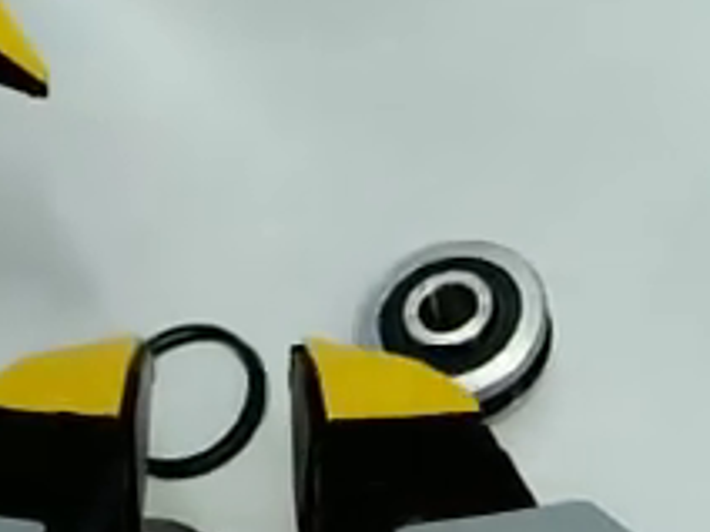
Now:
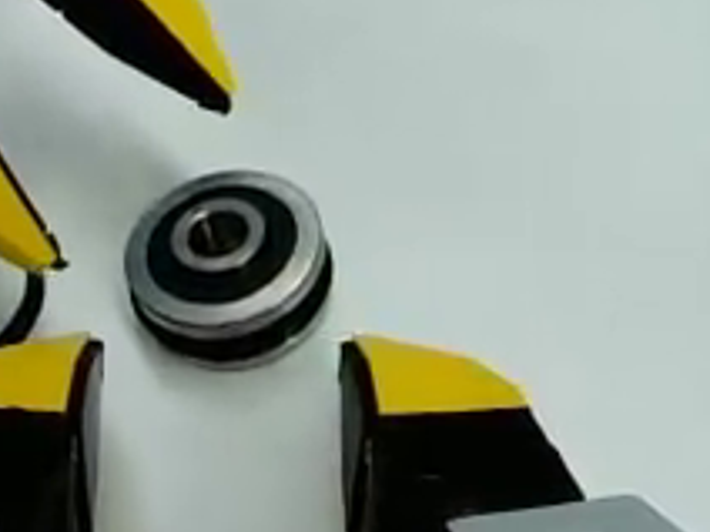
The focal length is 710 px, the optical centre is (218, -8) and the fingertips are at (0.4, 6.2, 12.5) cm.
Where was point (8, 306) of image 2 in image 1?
[238, 395]
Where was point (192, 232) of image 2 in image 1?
[422, 305]
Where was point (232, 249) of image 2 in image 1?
[461, 322]
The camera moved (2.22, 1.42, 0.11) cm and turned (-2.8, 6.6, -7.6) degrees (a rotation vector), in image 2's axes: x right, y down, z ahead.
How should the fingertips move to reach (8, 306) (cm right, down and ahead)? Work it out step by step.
In image 1: (238, 395)
Lens distortion: too large to triangulate
Depth by eye ≈ 15.4 cm
Right of the camera ≈ -5.0 cm
Down from the camera ≈ 7.6 cm
Offset = (right, down, depth) - fingertips = (-5.0, 7.6, 15.4) - (0.4, 6.2, 12.5) = (-5.4, 1.4, 2.9) cm
Between the fingers? no
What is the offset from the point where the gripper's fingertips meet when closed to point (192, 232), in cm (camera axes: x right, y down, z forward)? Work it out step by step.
In image 1: (422, 305)
Lens distortion: too large to triangulate
Depth by eye ≈ 13.9 cm
Right of the camera ≈ -0.5 cm
Down from the camera ≈ 4.9 cm
Offset = (right, down, depth) - fingertips = (-0.5, 4.9, 13.9) - (0.4, 6.2, 12.5) = (-0.9, -1.3, 1.4) cm
Between the fingers? maybe
